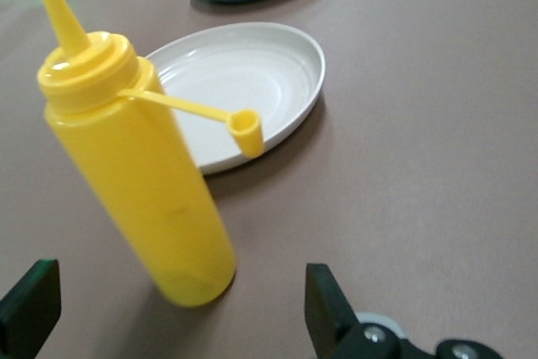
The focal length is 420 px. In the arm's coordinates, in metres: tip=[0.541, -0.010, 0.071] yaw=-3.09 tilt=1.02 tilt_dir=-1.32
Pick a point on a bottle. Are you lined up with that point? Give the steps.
Bottle: pixel (123, 141)
Spot straight below the gripper: (238, 344)
Gap right in the picture ~ -0.009 m
Gap up in the picture ~ 0.030 m
Picture right, in the arm's axes = (cos(yaw), sin(yaw)) = (cos(-3.09), sin(-3.09)) = (-0.999, -0.052)
Picture up, in the arm's axes = (-sin(yaw), cos(yaw)) = (0.052, -0.999)
Move = gap right * picture right + gap up * picture up = -0.009 * (-0.999, -0.052) + 0.030 * (0.052, -0.999) = (0.011, -0.030) m
Target = tip + move = (0.541, -0.010) + (0.011, -0.030) = (0.552, -0.040) m
Distance to move = sqrt(0.011**2 + (-0.030)**2) = 0.032 m
Lined up (within 0.02 m)? 0.032 >= 0.02, so no
